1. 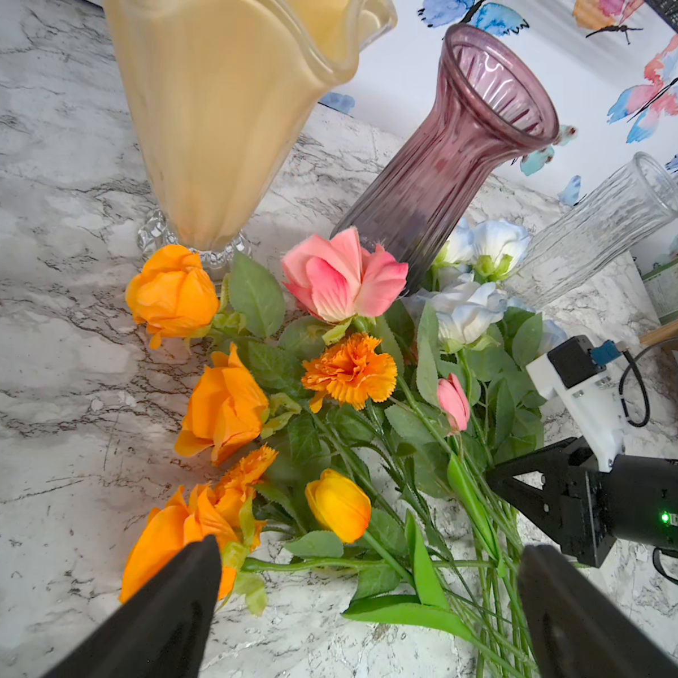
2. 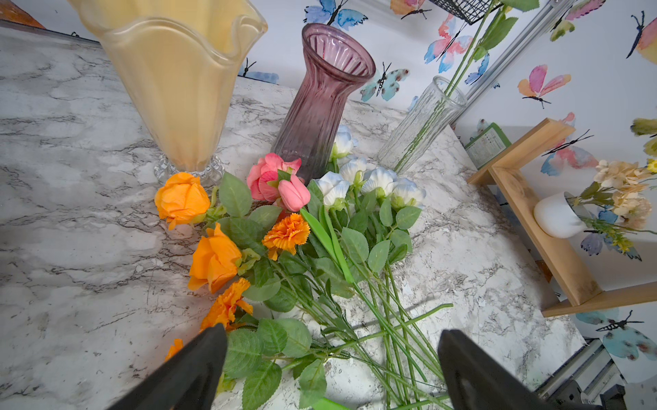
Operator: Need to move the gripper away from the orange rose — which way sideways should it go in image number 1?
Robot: Right.
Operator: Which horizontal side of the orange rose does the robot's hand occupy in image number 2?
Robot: Right.
